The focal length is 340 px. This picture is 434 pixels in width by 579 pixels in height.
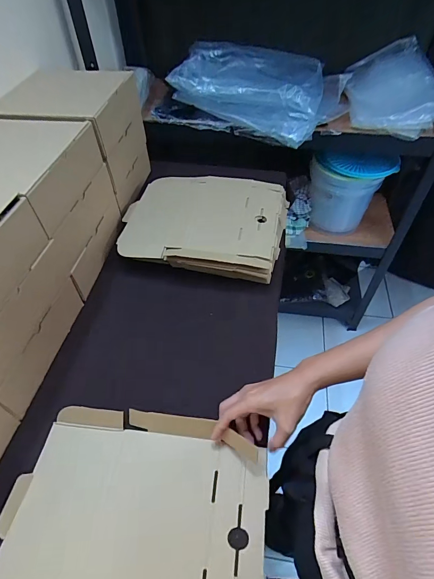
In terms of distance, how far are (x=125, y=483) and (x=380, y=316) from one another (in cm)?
137.7

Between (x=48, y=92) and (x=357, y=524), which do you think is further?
(x=48, y=92)

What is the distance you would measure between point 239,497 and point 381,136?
86.8 cm

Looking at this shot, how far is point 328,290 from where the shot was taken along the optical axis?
1.414 meters

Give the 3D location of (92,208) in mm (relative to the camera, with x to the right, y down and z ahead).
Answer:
(-217, -141, 596)

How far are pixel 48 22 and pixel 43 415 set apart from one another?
2.568ft

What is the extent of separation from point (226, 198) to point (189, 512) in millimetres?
554

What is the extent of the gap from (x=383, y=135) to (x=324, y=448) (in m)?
0.807

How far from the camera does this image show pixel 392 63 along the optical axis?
0.916 metres

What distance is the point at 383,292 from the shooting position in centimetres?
149.6

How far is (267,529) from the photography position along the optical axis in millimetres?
379

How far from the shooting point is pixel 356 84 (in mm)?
940

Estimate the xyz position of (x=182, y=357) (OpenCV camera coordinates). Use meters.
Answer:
(-0.056, 0.111, 0.555)

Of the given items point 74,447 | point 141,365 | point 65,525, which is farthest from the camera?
point 141,365

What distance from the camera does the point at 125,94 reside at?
2.117ft

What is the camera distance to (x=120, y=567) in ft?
1.208

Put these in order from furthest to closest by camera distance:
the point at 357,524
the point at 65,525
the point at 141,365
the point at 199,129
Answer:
the point at 199,129 > the point at 141,365 > the point at 65,525 > the point at 357,524

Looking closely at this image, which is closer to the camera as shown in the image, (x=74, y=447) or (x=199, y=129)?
(x=74, y=447)

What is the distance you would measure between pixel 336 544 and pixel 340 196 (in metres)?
0.930

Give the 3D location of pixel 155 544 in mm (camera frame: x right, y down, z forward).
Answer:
(-68, 284, 380)

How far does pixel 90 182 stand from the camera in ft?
1.913

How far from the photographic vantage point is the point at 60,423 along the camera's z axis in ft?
1.515

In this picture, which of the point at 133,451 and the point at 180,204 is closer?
the point at 133,451
